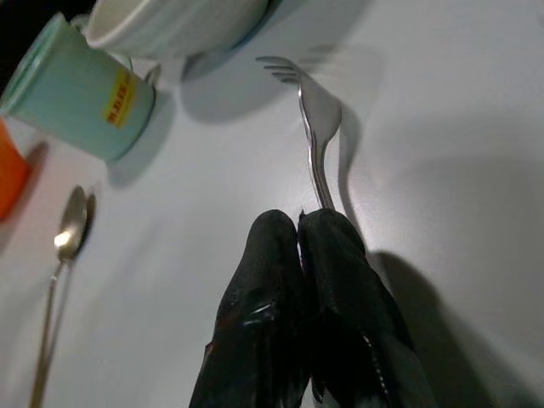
Query: What distance is there between the fork at (314, 127) and the surface at (247, 270)? Tell me briefly.
Result: I get 8.5 cm.
Query: The fork at (314, 127): more than 10 cm from the lens or not? (yes/no)
Result: yes
Query: The surface at (217, 104) is less than 10 cm from camera, true? (yes/no)
Result: no
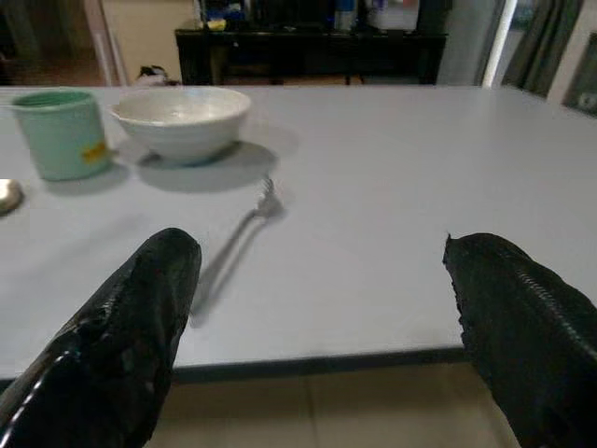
Query: What distance is there between the fork at (268, 203) and the surface at (482, 259)? Tell me briefly.
Result: I get 27.9 cm.
Query: The fork at (268, 203): more than 70 cm from the lens or not? (yes/no)
Result: no
Query: The surface at (148, 348) is less than 4.7 cm from camera, true? (yes/no)
Result: no
